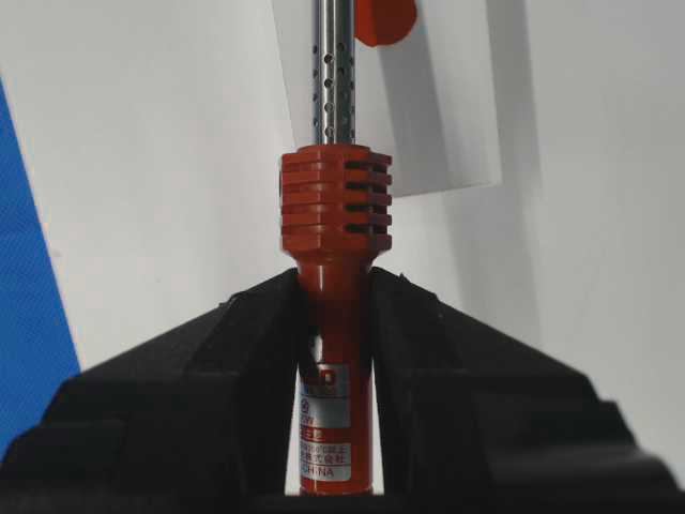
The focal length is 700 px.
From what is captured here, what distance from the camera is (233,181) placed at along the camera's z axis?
0.708 feet

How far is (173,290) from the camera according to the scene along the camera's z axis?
0.736 feet

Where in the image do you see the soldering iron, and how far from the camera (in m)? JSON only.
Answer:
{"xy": [337, 229], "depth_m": 0.144}

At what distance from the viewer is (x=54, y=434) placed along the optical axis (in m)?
0.072

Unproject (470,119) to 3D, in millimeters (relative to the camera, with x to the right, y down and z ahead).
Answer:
(36, -40, 189)

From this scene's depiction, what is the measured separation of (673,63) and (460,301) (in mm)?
92

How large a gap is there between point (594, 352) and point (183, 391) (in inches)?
6.67

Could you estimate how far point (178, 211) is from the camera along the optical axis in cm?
21.9

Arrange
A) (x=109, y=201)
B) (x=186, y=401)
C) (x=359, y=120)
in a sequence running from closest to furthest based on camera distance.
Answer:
(x=186, y=401)
(x=359, y=120)
(x=109, y=201)

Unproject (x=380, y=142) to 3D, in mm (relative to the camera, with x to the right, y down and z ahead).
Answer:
(12, -34, 191)

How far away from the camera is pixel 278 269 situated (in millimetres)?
220

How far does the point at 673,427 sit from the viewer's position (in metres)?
0.222

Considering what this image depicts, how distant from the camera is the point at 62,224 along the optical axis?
0.730 feet

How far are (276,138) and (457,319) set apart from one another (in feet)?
0.389

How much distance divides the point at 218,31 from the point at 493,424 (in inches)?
6.56

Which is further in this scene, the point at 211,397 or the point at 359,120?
the point at 359,120

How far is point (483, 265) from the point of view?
8.47 inches

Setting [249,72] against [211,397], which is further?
[249,72]
